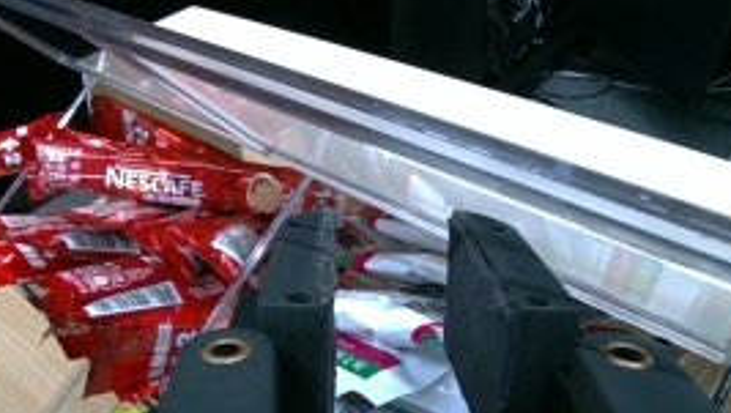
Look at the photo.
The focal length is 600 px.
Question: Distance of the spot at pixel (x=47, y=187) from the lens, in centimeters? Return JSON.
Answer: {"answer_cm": 23.5}

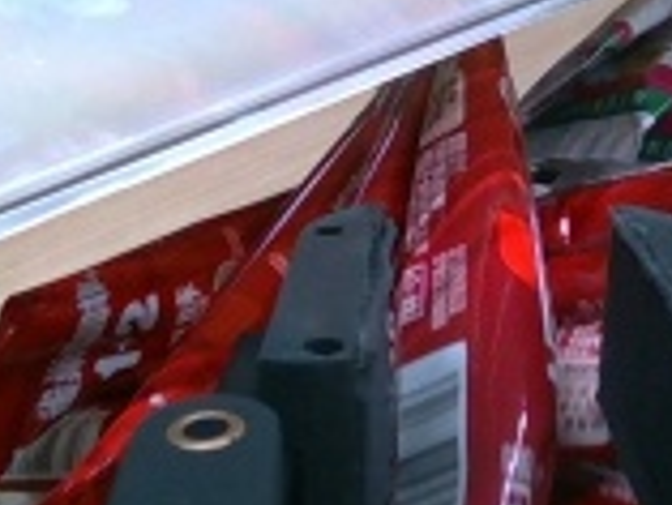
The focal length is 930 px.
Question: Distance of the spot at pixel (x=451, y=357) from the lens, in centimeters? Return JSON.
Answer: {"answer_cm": 9.2}

